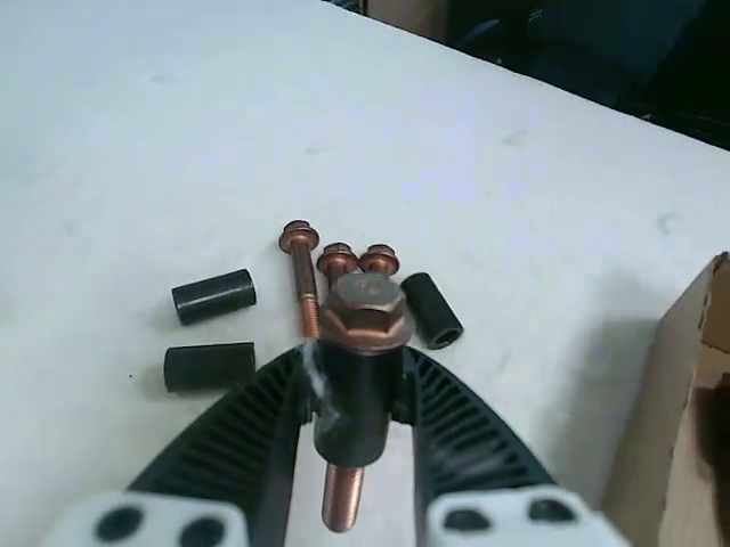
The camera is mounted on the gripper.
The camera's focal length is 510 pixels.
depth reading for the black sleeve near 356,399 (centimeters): 12
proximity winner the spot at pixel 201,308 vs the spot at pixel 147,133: spot at pixel 201,308
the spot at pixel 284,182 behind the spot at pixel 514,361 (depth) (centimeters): 6
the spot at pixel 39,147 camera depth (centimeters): 29
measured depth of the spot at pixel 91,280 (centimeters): 24
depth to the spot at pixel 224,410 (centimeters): 10
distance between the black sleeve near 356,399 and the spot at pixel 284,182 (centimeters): 20
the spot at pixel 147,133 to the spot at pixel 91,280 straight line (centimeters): 11
